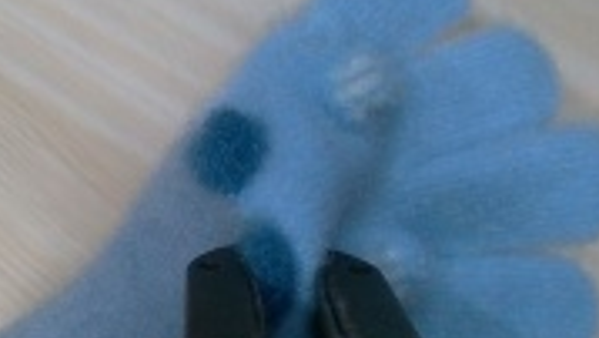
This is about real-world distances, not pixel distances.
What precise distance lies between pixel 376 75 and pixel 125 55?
6.9 centimetres

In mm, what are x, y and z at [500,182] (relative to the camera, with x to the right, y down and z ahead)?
(27, 2, 104)

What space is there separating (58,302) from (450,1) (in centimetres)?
8.6

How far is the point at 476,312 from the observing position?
0.102m

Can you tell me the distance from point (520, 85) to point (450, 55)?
0.011m

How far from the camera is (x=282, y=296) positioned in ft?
0.277

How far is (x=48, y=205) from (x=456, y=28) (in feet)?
0.278

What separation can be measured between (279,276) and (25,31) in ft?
0.314

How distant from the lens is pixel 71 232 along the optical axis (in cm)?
14.3

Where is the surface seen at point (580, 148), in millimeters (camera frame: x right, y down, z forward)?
(39, -2, 108)

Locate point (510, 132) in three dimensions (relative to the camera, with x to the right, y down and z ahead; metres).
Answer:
(0.029, -0.005, 0.107)

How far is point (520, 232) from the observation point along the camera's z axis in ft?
0.344

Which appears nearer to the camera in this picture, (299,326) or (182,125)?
(299,326)

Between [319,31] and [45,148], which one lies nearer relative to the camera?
[319,31]

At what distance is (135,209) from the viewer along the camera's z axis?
0.474 ft

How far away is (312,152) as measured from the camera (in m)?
0.092

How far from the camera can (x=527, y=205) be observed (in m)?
0.105

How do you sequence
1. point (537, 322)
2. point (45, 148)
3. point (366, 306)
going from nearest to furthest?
1. point (366, 306)
2. point (537, 322)
3. point (45, 148)

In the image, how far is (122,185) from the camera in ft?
0.479

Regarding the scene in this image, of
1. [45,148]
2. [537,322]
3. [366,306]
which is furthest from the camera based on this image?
[45,148]

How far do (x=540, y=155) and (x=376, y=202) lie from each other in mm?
25

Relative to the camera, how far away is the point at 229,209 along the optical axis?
9.4 centimetres

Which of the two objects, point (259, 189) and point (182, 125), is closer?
point (259, 189)
